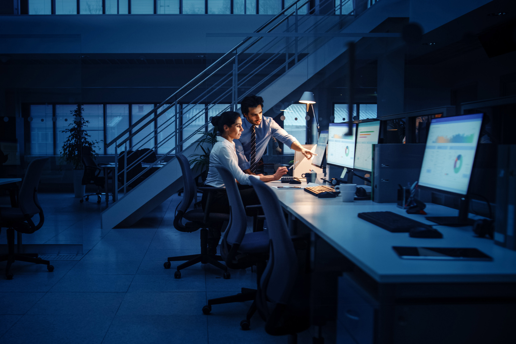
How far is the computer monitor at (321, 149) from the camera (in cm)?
334.2
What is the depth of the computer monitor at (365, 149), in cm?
243.0
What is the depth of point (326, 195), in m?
2.34
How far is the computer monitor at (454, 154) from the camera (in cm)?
156.4
